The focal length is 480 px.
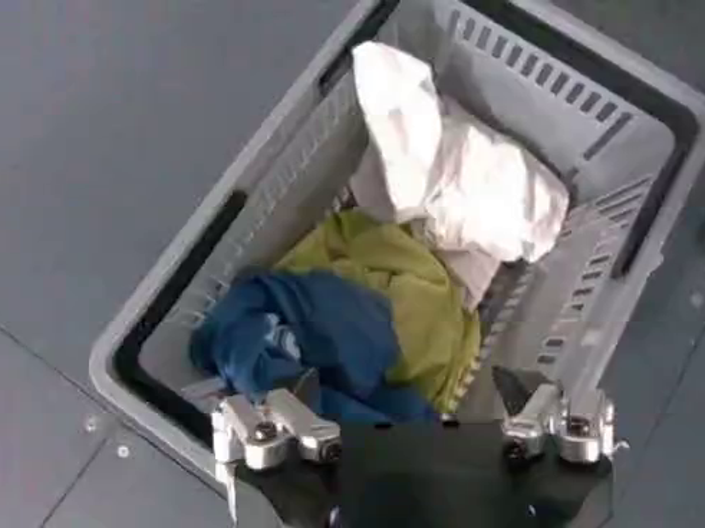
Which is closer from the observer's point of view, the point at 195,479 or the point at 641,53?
the point at 195,479

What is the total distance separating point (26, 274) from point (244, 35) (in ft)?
1.19

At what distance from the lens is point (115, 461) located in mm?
463

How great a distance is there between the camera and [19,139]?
0.56 m

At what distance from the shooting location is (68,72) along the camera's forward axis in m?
0.59

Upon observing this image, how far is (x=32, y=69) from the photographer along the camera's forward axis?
22.98 inches

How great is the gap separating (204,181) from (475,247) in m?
0.30

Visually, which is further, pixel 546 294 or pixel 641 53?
pixel 641 53

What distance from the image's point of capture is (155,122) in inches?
22.13

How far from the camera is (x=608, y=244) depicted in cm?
39.6

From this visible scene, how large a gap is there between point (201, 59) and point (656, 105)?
0.49 m

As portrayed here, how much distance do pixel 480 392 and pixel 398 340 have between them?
0.10m

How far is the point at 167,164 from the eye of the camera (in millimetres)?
536

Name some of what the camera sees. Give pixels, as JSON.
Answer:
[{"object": "grey laundry basket", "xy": [618, 131]}]

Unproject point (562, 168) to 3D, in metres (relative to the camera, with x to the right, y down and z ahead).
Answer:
(0.229, -0.104, 0.501)

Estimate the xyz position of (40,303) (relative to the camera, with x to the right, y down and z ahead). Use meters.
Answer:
(-0.318, 0.040, 0.506)

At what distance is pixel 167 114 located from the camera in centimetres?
56.5
